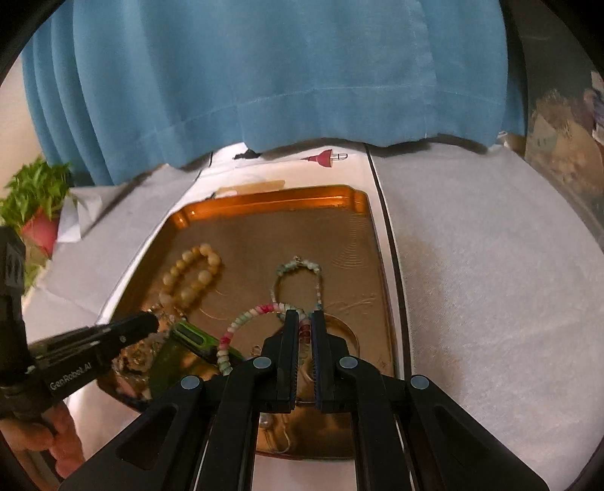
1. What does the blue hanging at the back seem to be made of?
Fabric
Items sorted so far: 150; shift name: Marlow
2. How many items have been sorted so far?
So far, 150 items have been sorted.
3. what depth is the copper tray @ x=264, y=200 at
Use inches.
10.8
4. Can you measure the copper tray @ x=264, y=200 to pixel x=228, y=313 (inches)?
5.8
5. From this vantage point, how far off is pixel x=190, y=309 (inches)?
7.4
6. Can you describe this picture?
A robot gripper reaches over a shiny tray of jewellery on a pale cloth, with a blue curtain behind it, a potted plant to the left and a hand holding a second gripper at the lower left.
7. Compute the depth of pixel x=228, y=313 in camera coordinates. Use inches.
7.1
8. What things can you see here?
Tray, beaded bracelets, other jewellery, green object, grippers, hand, curtain, plant, pale cloth
